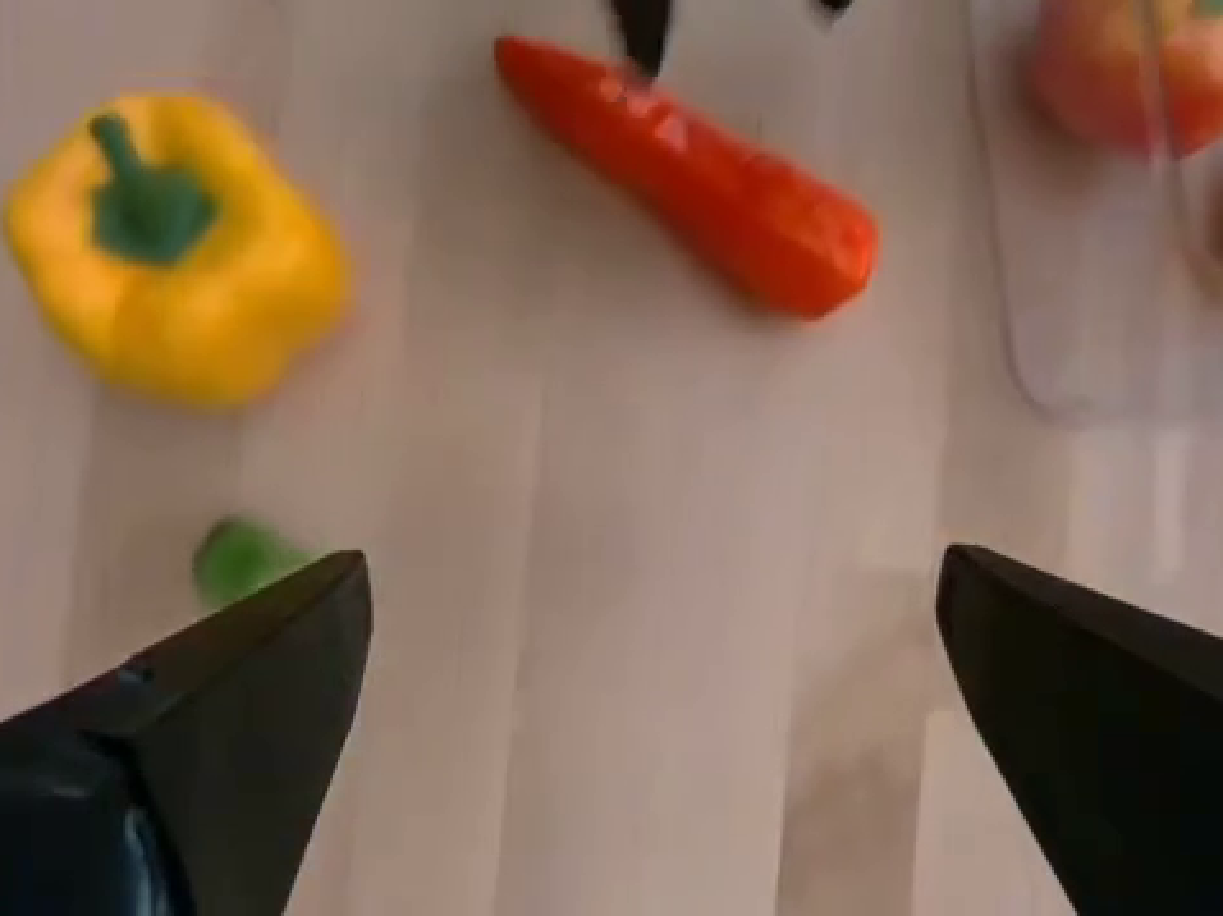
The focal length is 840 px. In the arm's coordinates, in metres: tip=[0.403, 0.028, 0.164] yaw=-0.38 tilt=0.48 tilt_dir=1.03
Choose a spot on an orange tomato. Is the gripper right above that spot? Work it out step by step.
Orange tomato: pixel (1155, 57)
Going straight down, the gripper lands at: (557, 570)
Gap right in the picture ≈ 0.177 m
Gap up in the picture ≈ 0.155 m
Picture right, in the arm's axes = (cos(yaw), sin(yaw)) = (cos(-0.38), sin(-0.38)) = (0.929, -0.371)
Picture up, in the arm's axes = (-sin(yaw), cos(yaw)) = (0.371, 0.929)
Move = gap right × picture right + gap up × picture up = 0.177 × (0.929, -0.371) + 0.155 × (0.371, 0.929) = (0.222, 0.078) m
Target = tip + move = (0.403, 0.028) + (0.222, 0.078) = (0.625, 0.106) m
Length of the move = √(0.222² + 0.078²) = 0.235 m
Lined up (within 0.02 m)? 0.235 ≥ 0.02, so no
